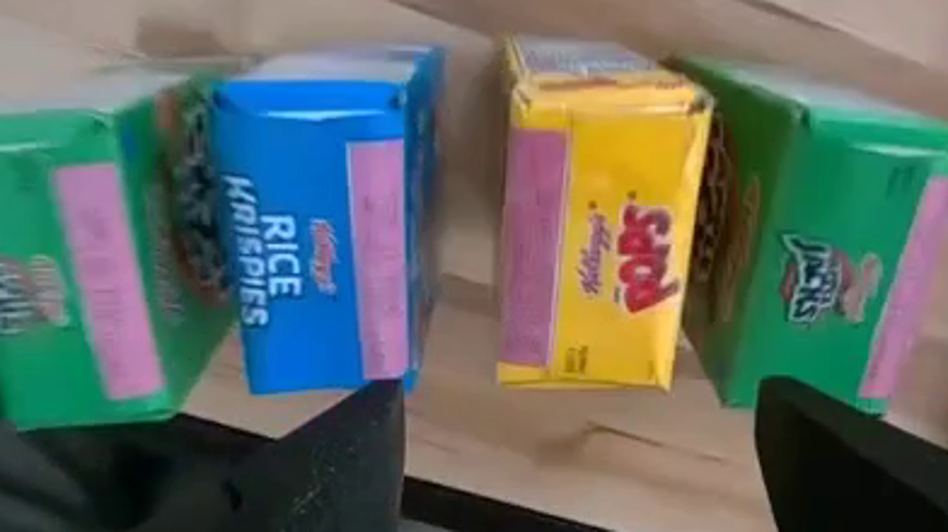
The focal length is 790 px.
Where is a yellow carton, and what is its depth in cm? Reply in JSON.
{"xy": [610, 117], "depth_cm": 16.3}
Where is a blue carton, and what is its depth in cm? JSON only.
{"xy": [325, 114], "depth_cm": 16.0}
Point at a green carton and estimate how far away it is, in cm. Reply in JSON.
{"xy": [830, 165], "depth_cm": 16.5}
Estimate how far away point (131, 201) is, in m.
0.17
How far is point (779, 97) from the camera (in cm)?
17.6
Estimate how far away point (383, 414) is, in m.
0.09
